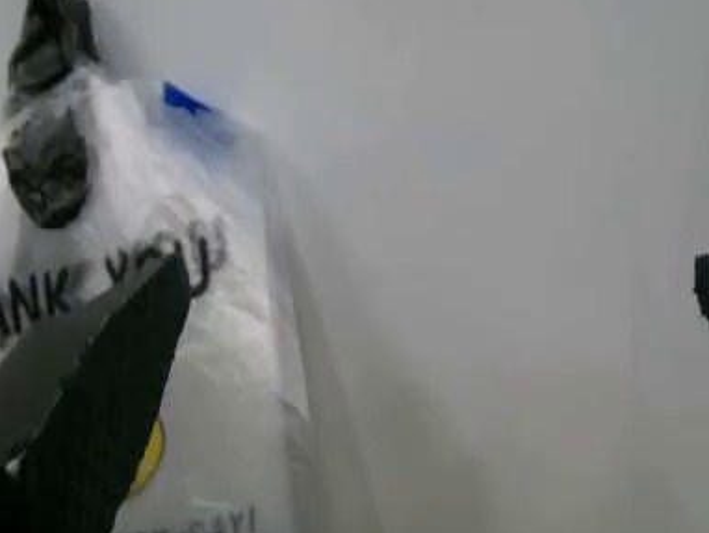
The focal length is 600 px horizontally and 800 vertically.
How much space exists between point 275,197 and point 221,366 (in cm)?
9.7

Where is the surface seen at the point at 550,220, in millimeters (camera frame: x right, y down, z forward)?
(130, -23, 397)

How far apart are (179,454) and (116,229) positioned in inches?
4.86

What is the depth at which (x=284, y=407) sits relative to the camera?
0.391 meters

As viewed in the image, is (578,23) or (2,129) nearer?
(578,23)

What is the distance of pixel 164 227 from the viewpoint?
0.413 metres

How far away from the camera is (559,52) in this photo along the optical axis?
0.381 meters

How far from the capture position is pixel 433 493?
0.445 meters

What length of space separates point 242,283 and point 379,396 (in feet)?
0.392

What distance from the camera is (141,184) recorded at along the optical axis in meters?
0.416

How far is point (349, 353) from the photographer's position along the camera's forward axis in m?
0.443

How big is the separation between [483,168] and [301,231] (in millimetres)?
133

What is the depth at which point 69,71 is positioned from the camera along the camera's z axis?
1.405 feet

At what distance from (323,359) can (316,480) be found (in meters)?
0.071

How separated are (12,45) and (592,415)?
0.486 m

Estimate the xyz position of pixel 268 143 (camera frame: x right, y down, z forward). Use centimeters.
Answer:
(-6.3, -6.6, 43.8)

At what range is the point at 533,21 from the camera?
0.382 m

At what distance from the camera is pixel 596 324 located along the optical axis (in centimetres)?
40.0

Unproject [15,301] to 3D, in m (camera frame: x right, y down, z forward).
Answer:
(-0.245, 0.019, 0.442)
